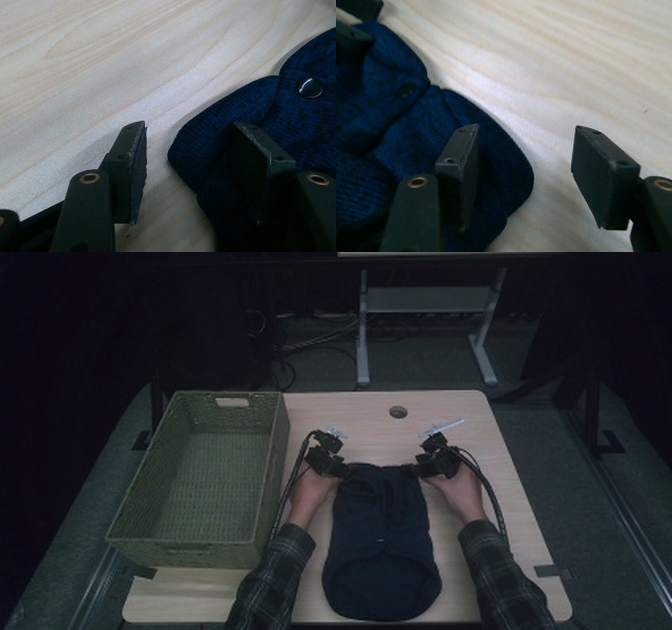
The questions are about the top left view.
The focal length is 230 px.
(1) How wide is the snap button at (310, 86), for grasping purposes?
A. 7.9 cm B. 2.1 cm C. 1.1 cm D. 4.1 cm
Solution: C.
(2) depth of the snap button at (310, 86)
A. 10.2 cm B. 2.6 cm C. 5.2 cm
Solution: A.
